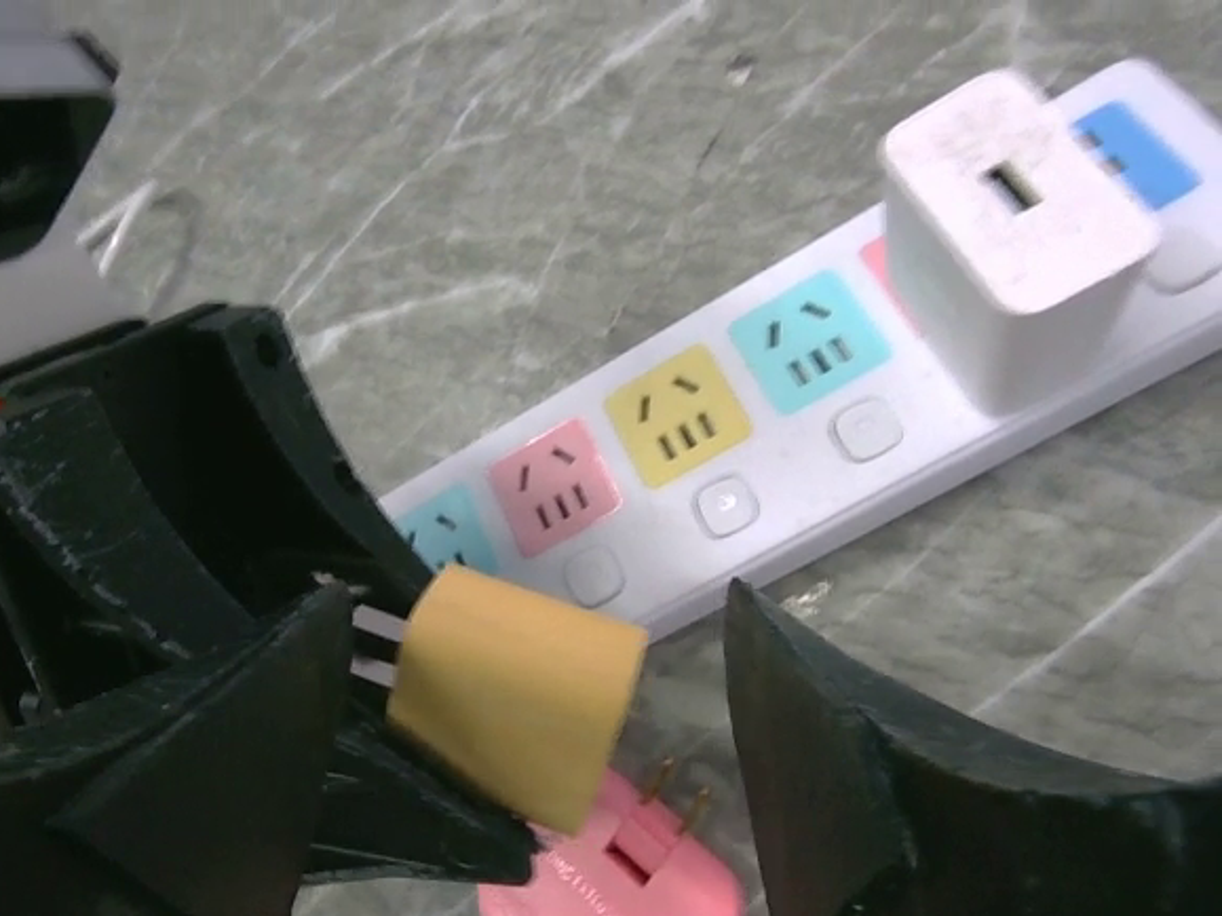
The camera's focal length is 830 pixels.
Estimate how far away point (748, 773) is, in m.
0.129
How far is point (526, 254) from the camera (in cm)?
31.4
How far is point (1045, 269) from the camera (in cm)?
15.9
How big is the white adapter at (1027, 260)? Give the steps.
Actual size ≈ 6.6 cm
Opposite edges: (918, 112), (1094, 352)
Size in pixels = √((1094 − 918)² + (352 − 112)²) = 298 px
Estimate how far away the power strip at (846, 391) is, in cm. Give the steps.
Actual size ≈ 8.0 cm
Opposite edges: (773, 268), (914, 507)
Size in pixels = √((914 − 773)² + (507 − 268)²) = 277 px
Distance from the camera = focal length × actual size ÷ size in pixels = 830 × 8.0 ÷ 277 = 24.0 cm
